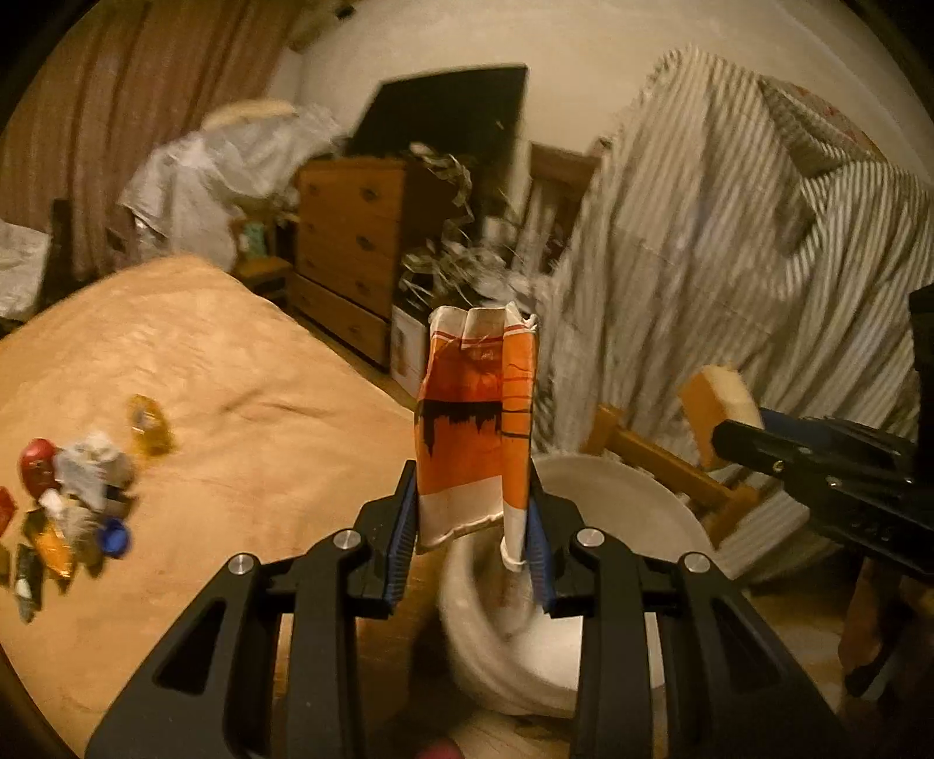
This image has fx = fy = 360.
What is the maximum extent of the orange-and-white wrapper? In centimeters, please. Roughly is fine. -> 7 cm
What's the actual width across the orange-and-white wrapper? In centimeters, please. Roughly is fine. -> 3 cm
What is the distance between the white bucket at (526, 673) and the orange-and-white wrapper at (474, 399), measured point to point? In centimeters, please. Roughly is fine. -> 20 cm
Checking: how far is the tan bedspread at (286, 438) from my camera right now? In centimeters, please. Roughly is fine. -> 35 cm
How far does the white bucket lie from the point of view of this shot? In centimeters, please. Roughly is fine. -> 18 cm
